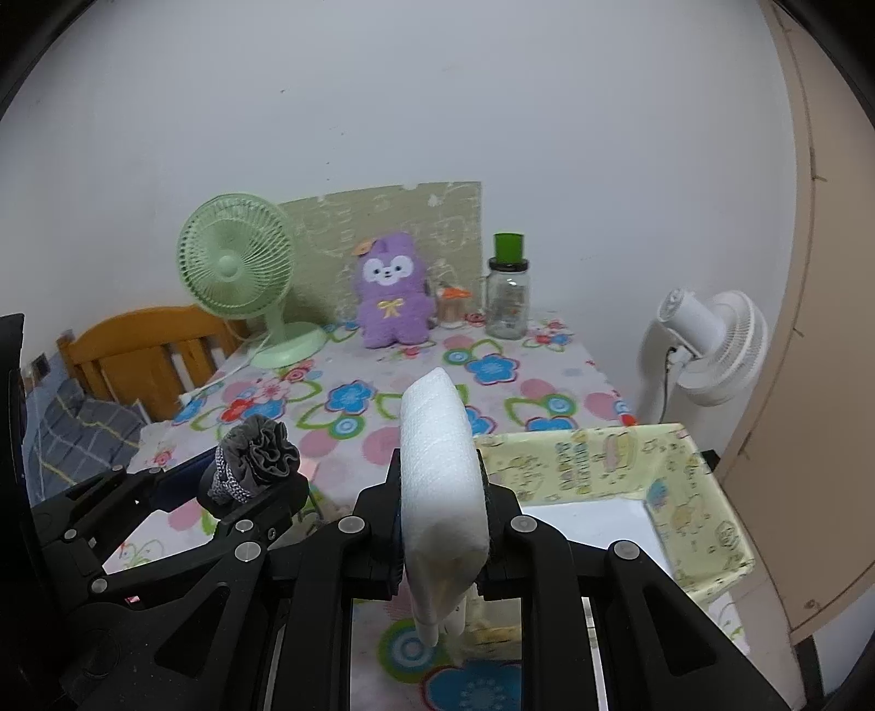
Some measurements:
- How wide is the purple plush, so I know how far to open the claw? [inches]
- 4.9 in
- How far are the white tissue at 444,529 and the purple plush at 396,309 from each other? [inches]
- 21.2 in
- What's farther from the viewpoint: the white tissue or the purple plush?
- the purple plush
